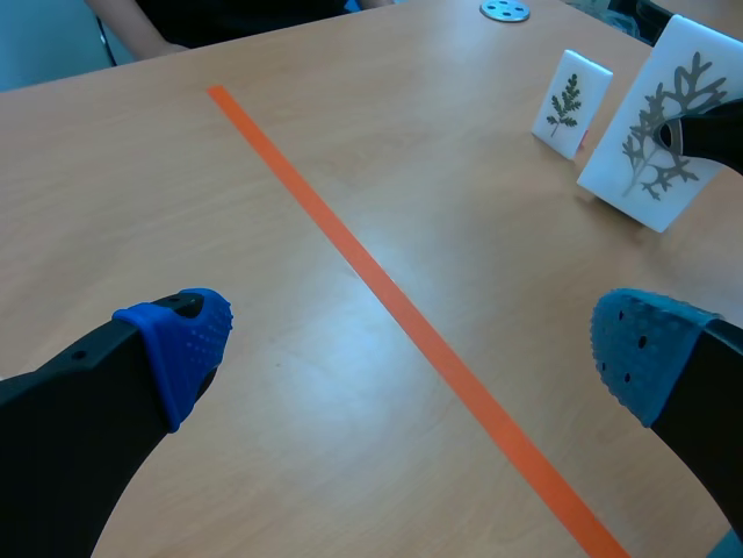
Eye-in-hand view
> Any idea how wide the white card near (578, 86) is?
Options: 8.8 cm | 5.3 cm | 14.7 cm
5.3 cm
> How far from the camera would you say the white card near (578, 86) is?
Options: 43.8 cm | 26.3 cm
43.8 cm
